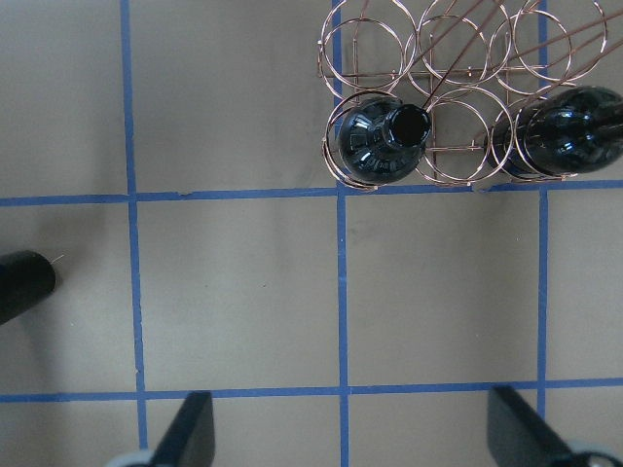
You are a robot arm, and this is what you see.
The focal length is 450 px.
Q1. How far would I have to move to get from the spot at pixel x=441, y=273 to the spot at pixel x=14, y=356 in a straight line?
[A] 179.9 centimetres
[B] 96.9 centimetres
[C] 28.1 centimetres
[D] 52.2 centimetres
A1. D

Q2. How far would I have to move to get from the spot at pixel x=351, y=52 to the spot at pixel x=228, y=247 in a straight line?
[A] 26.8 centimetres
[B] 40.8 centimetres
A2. A

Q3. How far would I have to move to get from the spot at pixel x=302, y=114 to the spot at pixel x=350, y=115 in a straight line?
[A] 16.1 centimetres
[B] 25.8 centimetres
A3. A

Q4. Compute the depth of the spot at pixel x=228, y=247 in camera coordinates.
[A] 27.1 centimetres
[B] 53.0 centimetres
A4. B

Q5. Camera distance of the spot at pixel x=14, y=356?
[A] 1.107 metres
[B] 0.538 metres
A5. B

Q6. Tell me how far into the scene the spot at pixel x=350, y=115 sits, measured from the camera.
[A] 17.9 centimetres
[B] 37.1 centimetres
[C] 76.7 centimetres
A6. B

